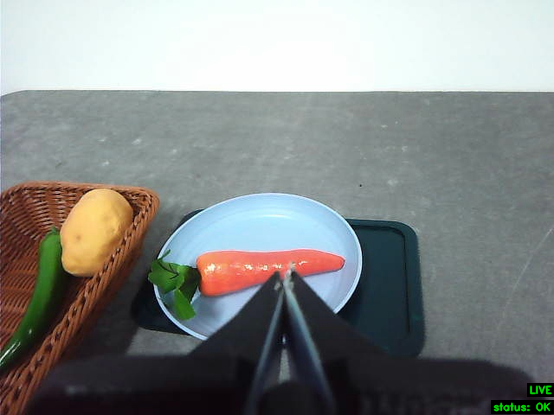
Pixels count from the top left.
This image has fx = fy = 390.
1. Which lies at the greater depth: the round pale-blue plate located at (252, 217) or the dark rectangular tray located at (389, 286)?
the round pale-blue plate
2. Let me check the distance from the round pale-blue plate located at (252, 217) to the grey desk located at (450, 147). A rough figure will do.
about 305 mm
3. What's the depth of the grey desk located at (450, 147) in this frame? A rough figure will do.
about 549 mm
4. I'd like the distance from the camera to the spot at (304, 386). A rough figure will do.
about 92 mm
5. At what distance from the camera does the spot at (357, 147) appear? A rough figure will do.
about 572 mm
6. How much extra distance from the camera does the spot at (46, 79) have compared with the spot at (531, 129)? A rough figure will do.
about 279 mm
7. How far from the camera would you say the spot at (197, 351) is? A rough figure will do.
about 81 mm
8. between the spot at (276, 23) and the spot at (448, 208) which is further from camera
the spot at (276, 23)
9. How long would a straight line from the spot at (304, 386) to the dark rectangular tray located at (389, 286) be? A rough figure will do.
about 294 mm
